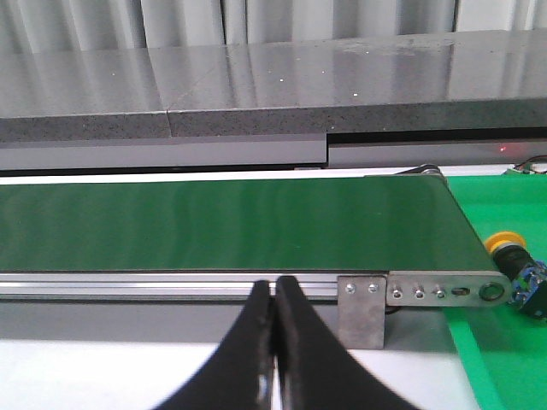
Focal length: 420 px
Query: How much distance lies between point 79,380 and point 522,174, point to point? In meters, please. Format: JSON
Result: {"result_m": 0.446}
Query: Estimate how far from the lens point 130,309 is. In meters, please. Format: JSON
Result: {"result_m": 0.359}
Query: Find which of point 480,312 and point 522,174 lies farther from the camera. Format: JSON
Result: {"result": "point 522,174"}
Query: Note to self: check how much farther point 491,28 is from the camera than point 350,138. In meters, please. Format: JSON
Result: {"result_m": 0.361}
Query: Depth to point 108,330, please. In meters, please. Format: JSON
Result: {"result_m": 0.340}
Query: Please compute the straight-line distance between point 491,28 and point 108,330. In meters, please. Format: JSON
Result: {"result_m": 0.950}
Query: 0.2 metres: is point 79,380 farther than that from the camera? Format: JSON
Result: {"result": true}
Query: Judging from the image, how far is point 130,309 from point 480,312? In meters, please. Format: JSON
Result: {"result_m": 0.282}
